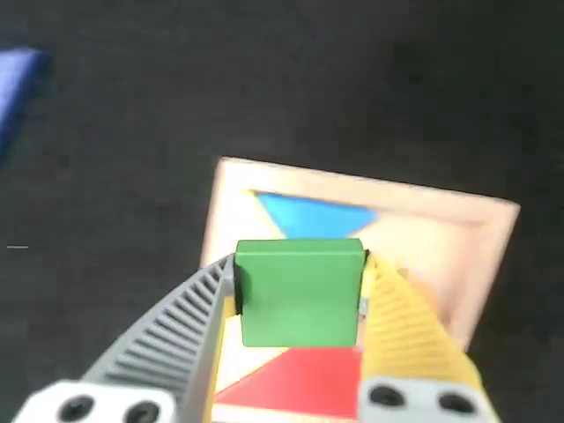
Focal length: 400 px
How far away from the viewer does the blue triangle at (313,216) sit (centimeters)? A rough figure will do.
16 cm
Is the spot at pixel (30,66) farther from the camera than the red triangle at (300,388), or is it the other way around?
the red triangle at (300,388)
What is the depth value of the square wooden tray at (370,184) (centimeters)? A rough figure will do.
16 cm
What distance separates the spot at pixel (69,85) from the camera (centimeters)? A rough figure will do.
15 cm
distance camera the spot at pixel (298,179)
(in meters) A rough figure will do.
0.16 m
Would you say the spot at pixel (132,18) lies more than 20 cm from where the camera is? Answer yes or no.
no
